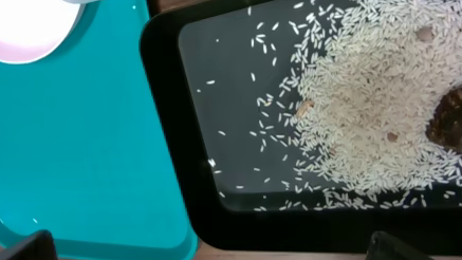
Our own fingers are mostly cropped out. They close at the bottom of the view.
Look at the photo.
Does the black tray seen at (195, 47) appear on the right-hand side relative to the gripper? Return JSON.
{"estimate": false}

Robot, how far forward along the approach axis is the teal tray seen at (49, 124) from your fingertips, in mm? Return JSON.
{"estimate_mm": 245}

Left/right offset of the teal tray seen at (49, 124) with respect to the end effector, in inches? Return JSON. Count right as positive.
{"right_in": -6.5}

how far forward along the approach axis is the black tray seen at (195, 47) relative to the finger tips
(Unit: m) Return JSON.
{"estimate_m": 0.194}

